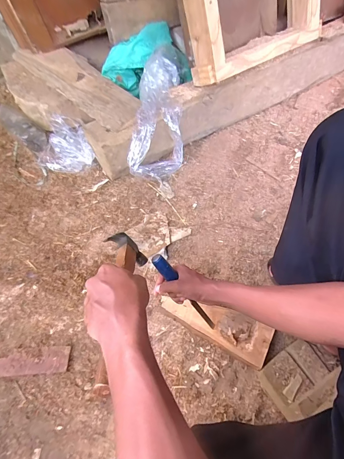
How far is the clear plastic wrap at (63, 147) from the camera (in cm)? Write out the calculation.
Edges: (71, 119), (54, 171)
True span ≈ 18.2 cm
Apparent span = sqrt((71 - 54)^2 + (171 - 119)^2) = 55 px
Focal length ≈ 270 px
Distance = focal length * true span / apparent span = 270 * 18.2 / 55 = 89.3 cm
